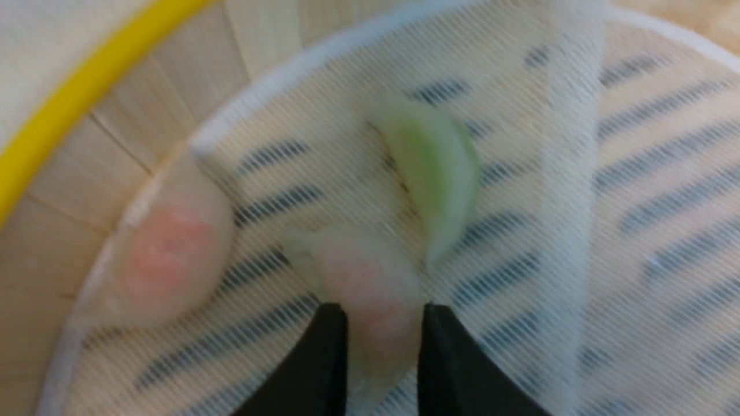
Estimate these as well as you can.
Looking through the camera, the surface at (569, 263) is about 13.1 centimeters away.
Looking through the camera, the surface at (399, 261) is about 12.4 centimeters away.
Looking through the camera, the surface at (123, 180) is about 12.1 centimeters away.
